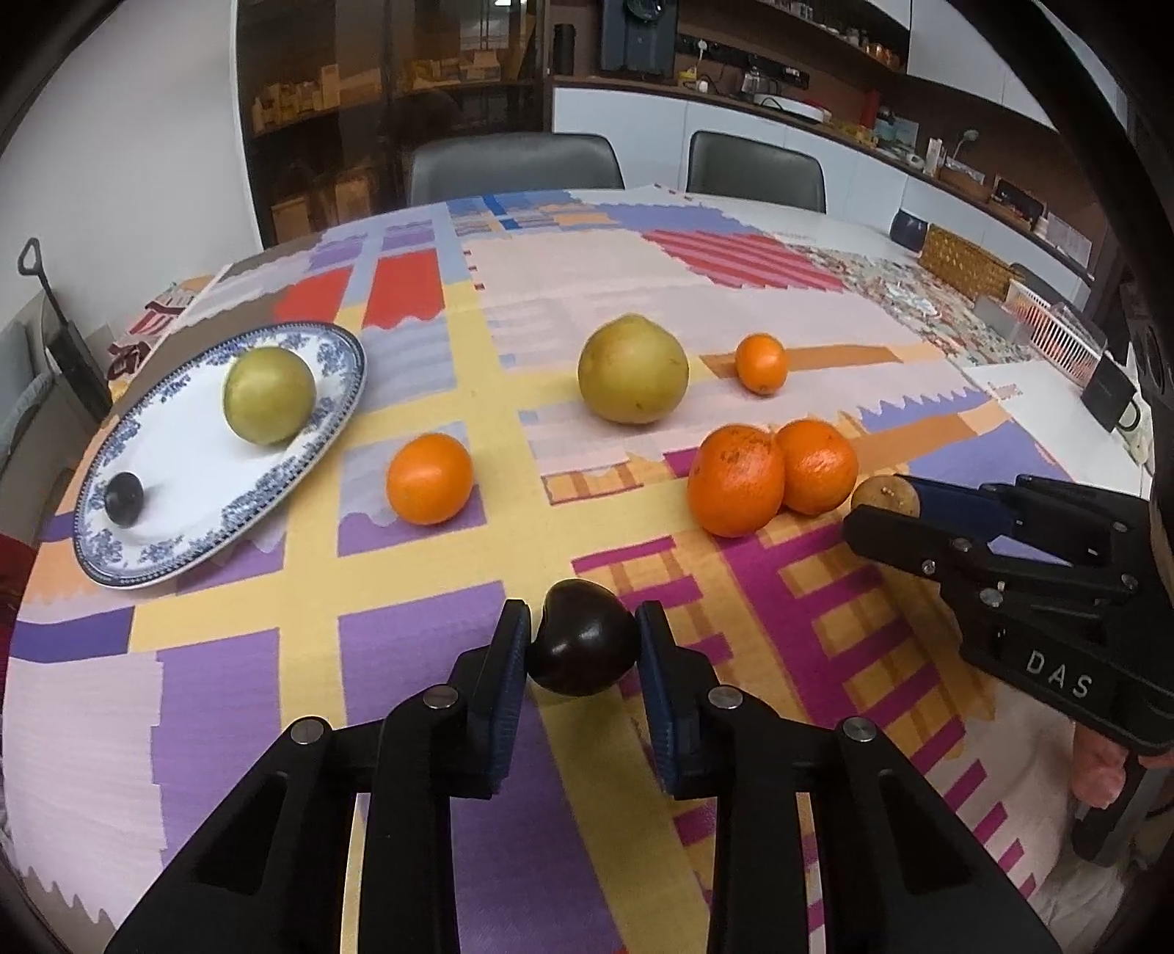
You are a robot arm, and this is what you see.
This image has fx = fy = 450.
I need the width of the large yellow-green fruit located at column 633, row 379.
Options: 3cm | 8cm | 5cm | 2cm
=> 5cm
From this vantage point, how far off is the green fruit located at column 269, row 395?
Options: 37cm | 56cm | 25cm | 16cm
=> 16cm
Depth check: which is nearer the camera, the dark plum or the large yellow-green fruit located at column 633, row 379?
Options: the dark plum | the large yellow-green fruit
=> the dark plum
